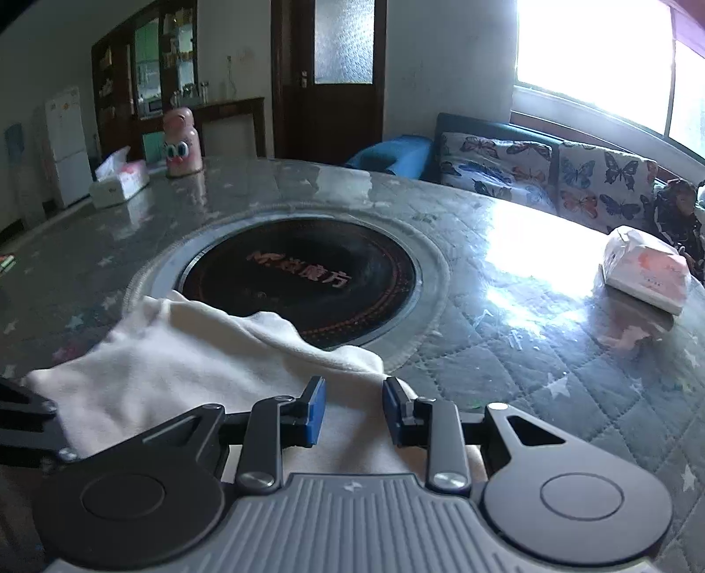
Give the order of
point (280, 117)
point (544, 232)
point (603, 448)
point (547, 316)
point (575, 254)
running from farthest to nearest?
1. point (280, 117)
2. point (544, 232)
3. point (575, 254)
4. point (547, 316)
5. point (603, 448)

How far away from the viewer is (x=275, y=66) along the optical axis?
6.134ft

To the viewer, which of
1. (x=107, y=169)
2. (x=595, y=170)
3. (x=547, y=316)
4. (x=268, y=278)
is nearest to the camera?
(x=547, y=316)

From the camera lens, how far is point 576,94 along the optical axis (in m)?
1.672

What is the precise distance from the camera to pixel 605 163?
1197 millimetres

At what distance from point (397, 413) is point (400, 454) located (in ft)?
0.163

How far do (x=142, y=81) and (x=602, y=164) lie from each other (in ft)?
16.456

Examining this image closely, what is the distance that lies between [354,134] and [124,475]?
241.3 centimetres

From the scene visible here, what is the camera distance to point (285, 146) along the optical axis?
7.540ft

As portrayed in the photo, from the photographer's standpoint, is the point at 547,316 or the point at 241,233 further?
the point at 241,233

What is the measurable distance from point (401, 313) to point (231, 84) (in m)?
2.729

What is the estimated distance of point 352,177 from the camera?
541 mm

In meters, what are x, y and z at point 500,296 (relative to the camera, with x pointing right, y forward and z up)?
(0.135, 0.279, 0.008)

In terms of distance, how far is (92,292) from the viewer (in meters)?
0.272

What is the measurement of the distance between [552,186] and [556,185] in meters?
0.026

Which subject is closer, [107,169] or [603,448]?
[603,448]

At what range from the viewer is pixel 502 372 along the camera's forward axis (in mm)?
207

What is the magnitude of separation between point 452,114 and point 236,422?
203.7 cm

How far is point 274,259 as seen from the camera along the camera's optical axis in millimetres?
325

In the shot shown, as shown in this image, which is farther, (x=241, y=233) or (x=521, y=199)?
(x=521, y=199)

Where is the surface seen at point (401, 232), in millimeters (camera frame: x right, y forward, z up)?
(57, 373, 85)

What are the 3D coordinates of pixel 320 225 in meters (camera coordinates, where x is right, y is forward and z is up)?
(-0.039, 0.387, 0.097)

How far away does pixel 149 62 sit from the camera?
2.826 meters
